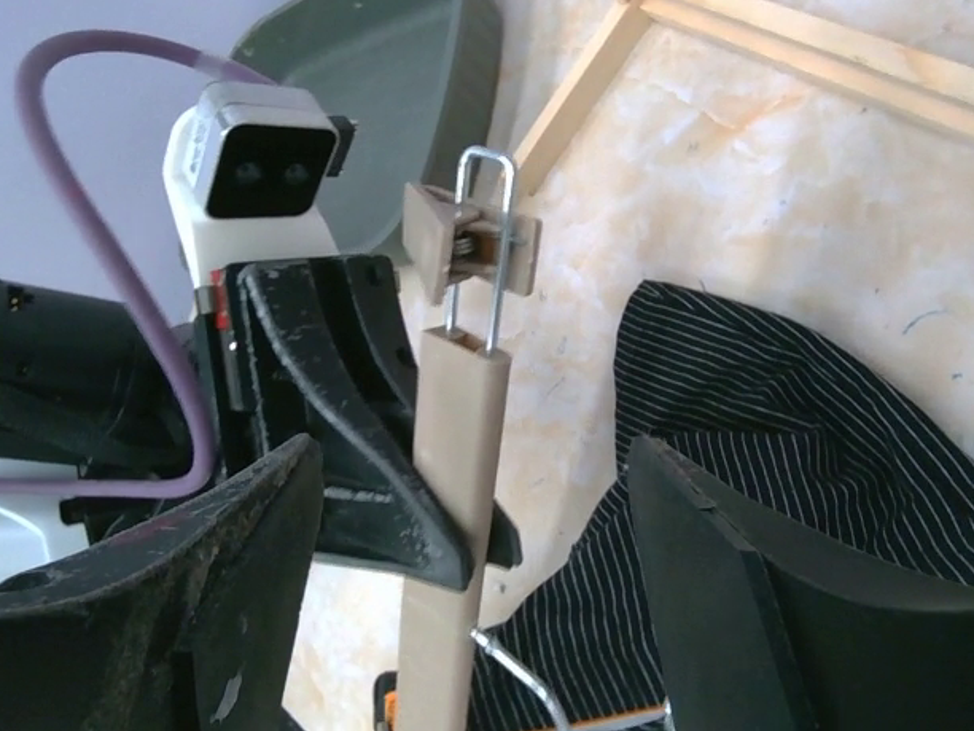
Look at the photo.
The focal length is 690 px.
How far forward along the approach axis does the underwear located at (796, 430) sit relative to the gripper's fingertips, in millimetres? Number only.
84
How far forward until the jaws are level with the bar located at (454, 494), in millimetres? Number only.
17
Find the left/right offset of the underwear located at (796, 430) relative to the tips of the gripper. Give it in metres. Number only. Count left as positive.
-0.131
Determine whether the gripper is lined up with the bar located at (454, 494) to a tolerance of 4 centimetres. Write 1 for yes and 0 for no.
0
